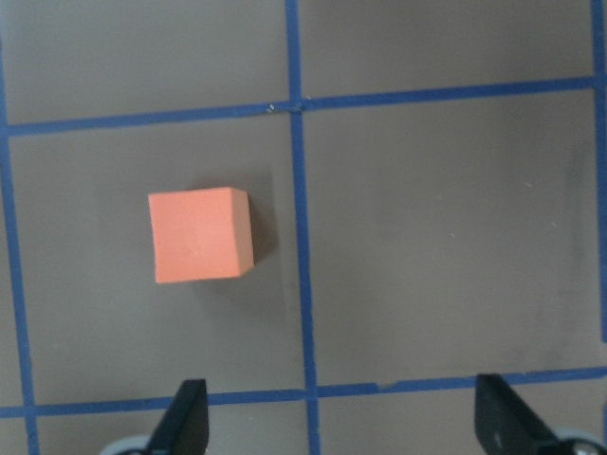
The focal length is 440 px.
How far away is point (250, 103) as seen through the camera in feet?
1.169

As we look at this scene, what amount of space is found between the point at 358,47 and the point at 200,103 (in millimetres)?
134

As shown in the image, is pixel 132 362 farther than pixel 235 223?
Yes

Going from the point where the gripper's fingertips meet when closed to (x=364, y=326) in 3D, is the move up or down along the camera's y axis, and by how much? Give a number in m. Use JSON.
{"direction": "down", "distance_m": 0.023}

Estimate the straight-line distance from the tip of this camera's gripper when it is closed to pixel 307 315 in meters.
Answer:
0.204

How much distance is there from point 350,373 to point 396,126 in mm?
206

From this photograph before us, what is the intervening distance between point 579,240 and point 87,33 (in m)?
0.433

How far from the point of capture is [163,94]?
35.8 centimetres

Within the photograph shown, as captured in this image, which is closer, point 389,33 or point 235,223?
point 235,223

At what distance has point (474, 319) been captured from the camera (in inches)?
14.20

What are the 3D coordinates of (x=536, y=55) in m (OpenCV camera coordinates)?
(0.184, -0.138, 0.348)

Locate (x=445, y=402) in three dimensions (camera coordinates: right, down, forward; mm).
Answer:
(117, 144, 365)

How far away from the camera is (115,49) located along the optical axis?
35.7 cm

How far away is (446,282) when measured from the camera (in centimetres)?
36.0

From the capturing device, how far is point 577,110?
35.0 centimetres

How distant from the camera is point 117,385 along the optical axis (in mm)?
371

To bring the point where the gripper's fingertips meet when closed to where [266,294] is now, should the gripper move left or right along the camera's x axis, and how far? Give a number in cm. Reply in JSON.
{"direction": "left", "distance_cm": 4.4}

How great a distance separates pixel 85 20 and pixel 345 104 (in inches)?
8.75

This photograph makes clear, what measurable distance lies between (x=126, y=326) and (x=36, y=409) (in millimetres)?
108

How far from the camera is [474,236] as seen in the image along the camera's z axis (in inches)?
14.07

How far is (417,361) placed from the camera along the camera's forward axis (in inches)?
14.31

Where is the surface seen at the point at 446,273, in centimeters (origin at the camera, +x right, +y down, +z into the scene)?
(11.6, 3.6, 35.9)

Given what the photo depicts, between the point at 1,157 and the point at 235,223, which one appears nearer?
the point at 235,223

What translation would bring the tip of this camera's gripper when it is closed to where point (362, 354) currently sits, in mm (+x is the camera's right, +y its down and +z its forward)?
(36, 46, 204)

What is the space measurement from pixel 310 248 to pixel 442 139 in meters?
0.138
